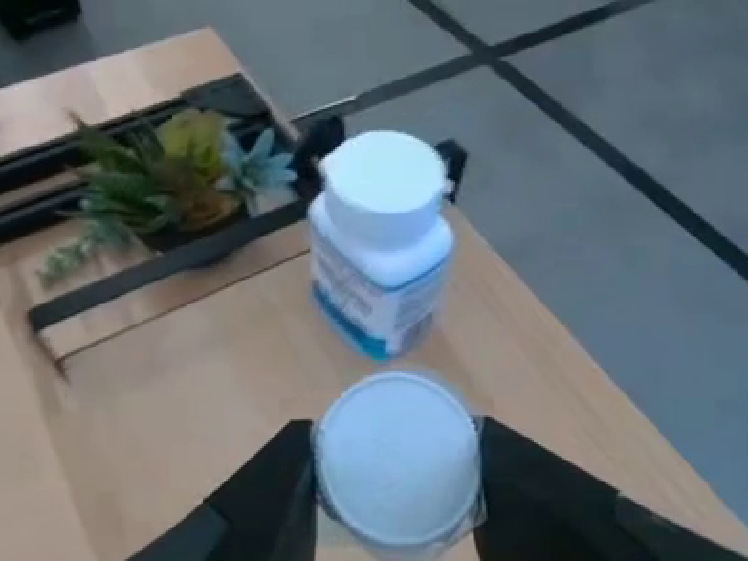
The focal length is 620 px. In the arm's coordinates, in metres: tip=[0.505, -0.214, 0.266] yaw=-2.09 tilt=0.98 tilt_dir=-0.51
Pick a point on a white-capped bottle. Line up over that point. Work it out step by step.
White-capped bottle: at (395, 460)
Going straight down, the gripper lands at: (398, 444)
Offset right in the picture ≈ -0.002 m
Offset up in the picture ≈ -0.010 m
Picture right, in the arm's axes = (cos(yaw), sin(yaw)) = (cos(-2.09), sin(-2.09)) = (-0.496, -0.868)
Picture up, in the arm's axes = (-sin(yaw), cos(yaw)) = (0.868, -0.496)
Move = offset right · picture right + offset up · picture up = -0.002 · (-0.496, -0.868) + (-0.010) · (0.868, -0.496) = (-0.008, 0.007) m
Goal = tip + move = (0.505, -0.214) + (-0.008, 0.007) = (0.497, -0.207) m
Distance to move = √((-0.008)² + 0.007²) = 0.011 m
Already lined up (within 0.02 m)? 0.011 < 0.02, so yes
